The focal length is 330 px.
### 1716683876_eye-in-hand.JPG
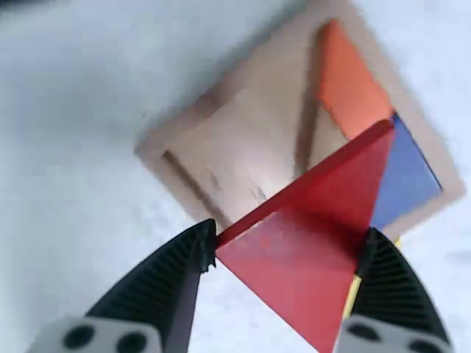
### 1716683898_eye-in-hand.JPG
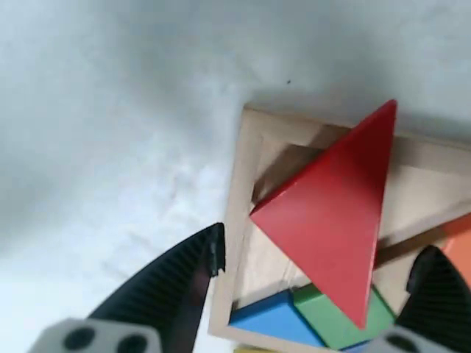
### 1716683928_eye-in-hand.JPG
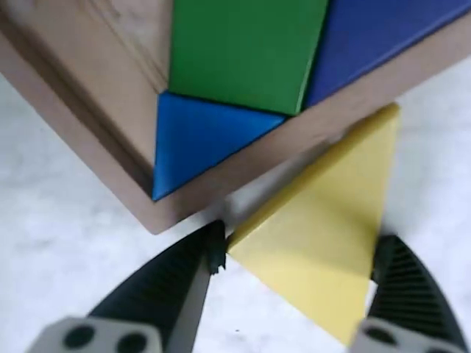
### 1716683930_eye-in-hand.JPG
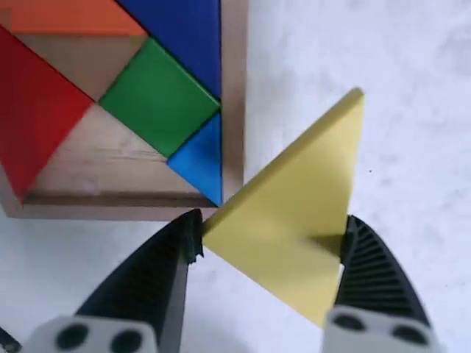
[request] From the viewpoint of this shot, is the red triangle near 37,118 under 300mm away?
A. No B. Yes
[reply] B.
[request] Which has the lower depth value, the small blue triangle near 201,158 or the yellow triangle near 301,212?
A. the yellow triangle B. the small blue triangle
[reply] A.
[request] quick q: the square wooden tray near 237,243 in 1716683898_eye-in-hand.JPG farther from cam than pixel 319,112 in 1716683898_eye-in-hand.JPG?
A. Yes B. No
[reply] A.
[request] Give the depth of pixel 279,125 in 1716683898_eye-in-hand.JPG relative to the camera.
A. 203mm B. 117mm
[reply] B.
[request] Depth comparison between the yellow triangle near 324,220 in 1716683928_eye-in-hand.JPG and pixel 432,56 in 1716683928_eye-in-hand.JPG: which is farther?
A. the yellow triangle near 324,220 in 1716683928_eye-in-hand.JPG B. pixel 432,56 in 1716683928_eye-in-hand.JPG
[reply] A.
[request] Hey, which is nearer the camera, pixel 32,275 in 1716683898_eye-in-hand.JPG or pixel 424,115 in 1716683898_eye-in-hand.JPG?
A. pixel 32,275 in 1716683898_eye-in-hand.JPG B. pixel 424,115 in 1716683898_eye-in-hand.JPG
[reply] B.
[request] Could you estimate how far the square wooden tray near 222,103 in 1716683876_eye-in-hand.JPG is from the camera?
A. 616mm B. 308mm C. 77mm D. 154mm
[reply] D.
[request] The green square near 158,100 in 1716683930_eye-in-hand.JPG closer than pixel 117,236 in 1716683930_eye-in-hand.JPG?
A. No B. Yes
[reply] B.
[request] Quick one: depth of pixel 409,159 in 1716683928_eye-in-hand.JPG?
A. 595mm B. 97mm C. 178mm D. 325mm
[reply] B.
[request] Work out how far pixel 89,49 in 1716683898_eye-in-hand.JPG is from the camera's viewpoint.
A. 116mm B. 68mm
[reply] A.
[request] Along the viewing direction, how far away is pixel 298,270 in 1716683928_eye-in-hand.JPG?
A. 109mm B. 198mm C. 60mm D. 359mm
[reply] A.
